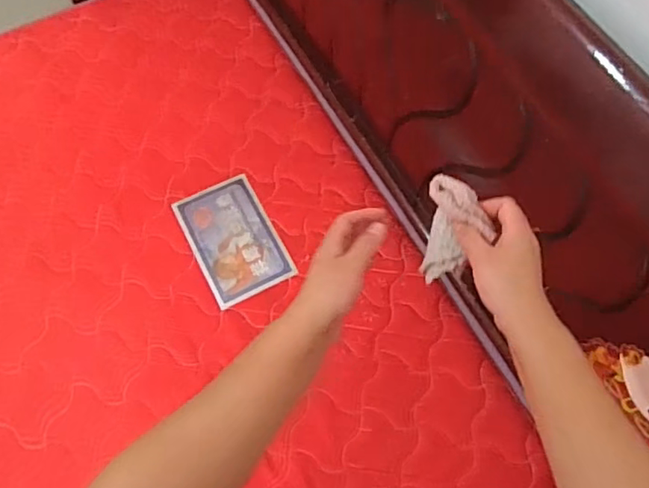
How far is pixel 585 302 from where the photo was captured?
31.10 inches

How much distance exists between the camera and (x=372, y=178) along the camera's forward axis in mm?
1228

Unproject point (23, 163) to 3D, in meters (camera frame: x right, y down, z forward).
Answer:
(-0.691, -0.185, 1.257)

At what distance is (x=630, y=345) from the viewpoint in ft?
2.45

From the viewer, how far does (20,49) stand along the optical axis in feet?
4.57

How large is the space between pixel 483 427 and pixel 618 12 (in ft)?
2.35

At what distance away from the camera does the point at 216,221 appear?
1.18 m

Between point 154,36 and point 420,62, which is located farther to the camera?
point 154,36

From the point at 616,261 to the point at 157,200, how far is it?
89.6cm

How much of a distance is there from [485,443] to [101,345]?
0.75 metres

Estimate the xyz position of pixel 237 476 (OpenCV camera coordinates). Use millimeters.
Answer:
(-71, 188, 448)

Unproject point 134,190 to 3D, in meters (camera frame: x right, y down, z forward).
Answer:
(-0.421, -0.119, 1.212)

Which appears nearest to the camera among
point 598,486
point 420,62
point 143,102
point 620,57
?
point 598,486

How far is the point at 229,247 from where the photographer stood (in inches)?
45.66

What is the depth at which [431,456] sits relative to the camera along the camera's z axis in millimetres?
1013

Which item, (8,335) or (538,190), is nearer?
(538,190)

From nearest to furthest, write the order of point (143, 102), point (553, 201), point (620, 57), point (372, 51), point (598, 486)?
point (598, 486) → point (620, 57) → point (553, 201) → point (372, 51) → point (143, 102)

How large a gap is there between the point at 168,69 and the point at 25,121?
1.163 feet

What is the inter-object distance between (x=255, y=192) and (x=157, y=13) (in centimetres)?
60.2

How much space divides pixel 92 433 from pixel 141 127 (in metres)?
0.68

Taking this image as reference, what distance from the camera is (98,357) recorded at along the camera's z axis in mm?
1062

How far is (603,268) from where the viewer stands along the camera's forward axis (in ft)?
2.46

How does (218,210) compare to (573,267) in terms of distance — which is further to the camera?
(218,210)
